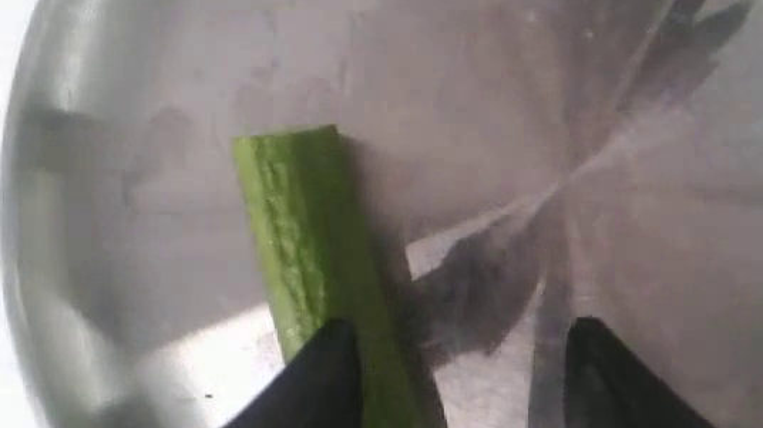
### What translation of the gripper, in its own frame, lands the fingertips on the green pepper at x=319, y=256?
1.2 inches to the left, then 0.2 inches up, then 1.2 inches forward

